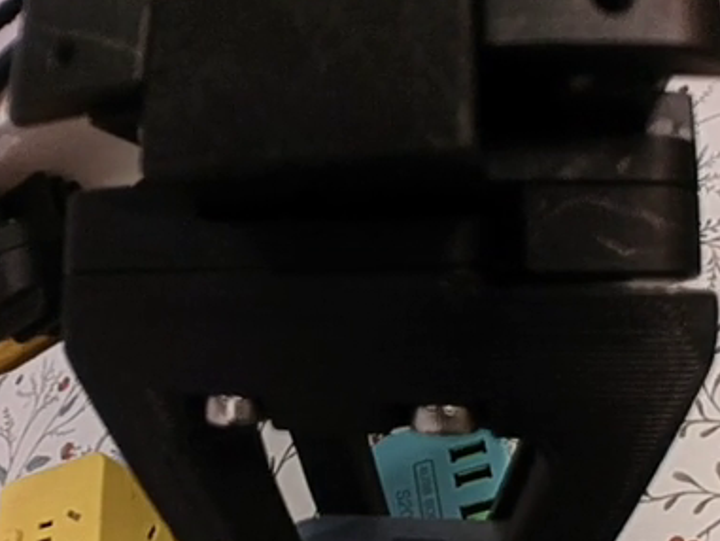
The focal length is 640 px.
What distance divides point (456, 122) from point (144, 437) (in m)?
0.05

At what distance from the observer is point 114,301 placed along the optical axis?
62 mm

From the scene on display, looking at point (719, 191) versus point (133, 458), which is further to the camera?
point (719, 191)

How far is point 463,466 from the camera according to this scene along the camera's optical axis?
20.8 cm

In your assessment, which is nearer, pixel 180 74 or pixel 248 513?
pixel 180 74

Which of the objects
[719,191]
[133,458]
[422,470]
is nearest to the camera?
[133,458]

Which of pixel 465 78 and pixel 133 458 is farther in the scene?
pixel 133 458

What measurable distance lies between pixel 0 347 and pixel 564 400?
0.10 m

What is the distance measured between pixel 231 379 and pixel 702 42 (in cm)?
5.0

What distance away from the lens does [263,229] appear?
5.7cm

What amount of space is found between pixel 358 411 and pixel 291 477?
226 mm

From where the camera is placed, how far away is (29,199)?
10.4 cm

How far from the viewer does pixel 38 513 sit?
7.73 inches

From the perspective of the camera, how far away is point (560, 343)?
0.172 feet

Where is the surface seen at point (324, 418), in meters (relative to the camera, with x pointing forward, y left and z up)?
(0.060, 0.004, -0.014)

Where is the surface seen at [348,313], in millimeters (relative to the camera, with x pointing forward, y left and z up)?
(56, 1, -4)

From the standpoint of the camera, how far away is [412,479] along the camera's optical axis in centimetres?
21.2

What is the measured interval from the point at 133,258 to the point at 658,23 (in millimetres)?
51

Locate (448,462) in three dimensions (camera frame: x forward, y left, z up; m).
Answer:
(0.211, -0.030, -0.065)

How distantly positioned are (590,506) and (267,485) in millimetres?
36

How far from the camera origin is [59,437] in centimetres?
34.9

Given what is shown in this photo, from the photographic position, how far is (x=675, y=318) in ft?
0.16

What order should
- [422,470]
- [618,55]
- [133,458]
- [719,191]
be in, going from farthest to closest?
[719,191]
[422,470]
[133,458]
[618,55]
